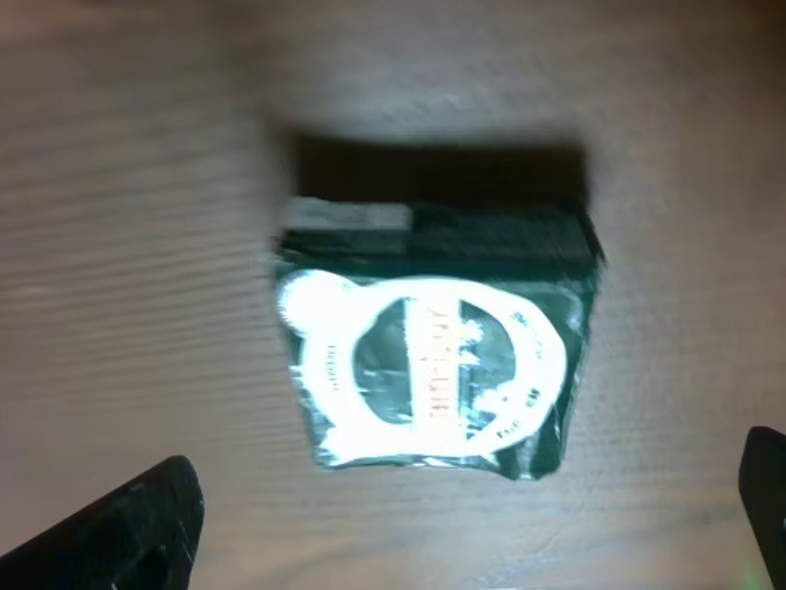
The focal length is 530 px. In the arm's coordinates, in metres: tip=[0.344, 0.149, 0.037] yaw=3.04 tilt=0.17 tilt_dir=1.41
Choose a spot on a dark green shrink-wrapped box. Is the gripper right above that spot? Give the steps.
Dark green shrink-wrapped box: pixel (434, 295)
Spot straight below the gripper: (454, 407)
Gap right in the picture: about -0.004 m
Gap up in the picture: about 0.027 m
Picture right, in the arm's axes = (cos(yaw), sin(yaw)) = (cos(3.04), sin(3.04)) = (-0.995, 0.101)
Picture up, in the arm's axes = (-sin(yaw), cos(yaw)) = (-0.101, -0.995)
Move = gap right * picture right + gap up * picture up = -0.004 * (-0.995, 0.101) + 0.027 * (-0.101, -0.995) = (0.001, -0.027) m
New position = tip + move = (0.344, 0.149) + (0.001, -0.027) = (0.345, 0.122) m
Distance to move = sqrt(0.001^2 + (-0.027)^2) = 0.027 m
Lined up (within 0.02 m)? 0.027 >= 0.02, so no
